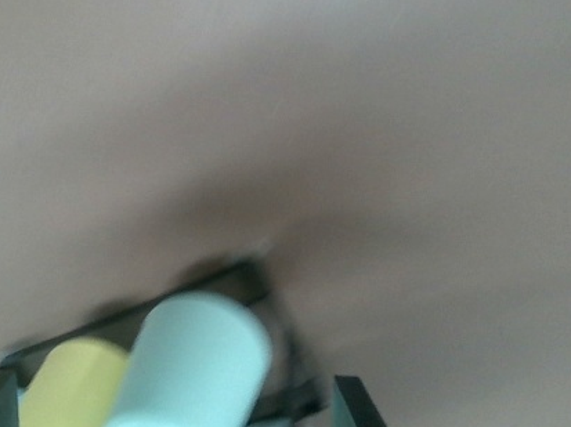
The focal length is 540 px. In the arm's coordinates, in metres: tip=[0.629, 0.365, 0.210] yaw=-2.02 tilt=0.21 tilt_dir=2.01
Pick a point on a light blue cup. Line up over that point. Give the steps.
Light blue cup: at (188, 398)
Going straight down, the gripper lands at: (236, 195)
Error right in the picture ≈ -0.010 m
Error up in the picture ≈ -0.059 m
Picture right, in the arm's axes = (cos(yaw), sin(yaw)) = (cos(-2.02), sin(-2.02)) = (-0.434, -0.901)
Picture up, in the arm's axes = (-sin(yaw), cos(yaw)) = (0.901, -0.434)
Move = error right × picture right + error up × picture up = -0.010 × (-0.434, -0.901) + (-0.059) × (0.901, -0.434) = (-0.049, 0.035) m
Target = tip + move = (0.629, 0.365) + (-0.049, 0.035) = (0.580, 0.400) m
Length of the move = √((-0.049)² + 0.035²) = 0.060 m
Lined up to begin with (within 0.02 m)? 0.060 ≥ 0.02, so no
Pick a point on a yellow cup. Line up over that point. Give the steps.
Yellow cup: at (51, 424)
Going straight down, the gripper lands at: (236, 195)
Error right in the picture ≈ -0.083 m
Error up in the picture ≈ -0.086 m
Picture right, in the arm's axes = (cos(yaw), sin(yaw)) = (cos(-2.02), sin(-2.02)) = (-0.434, -0.901)
Picture up, in the arm's axes = (-sin(yaw), cos(yaw)) = (0.901, -0.434)
Move = error right × picture right + error up × picture up = -0.083 × (-0.434, -0.901) + (-0.086) × (0.901, -0.434) = (-0.041, 0.112) m
Target = tip + move = (0.629, 0.365) + (-0.041, 0.112) = (0.588, 0.477) m
Length of the move = √((-0.041)² + 0.112²) = 0.119 m
Lined up to begin with (within 0.02 m)? 0.119 ≥ 0.02, so no
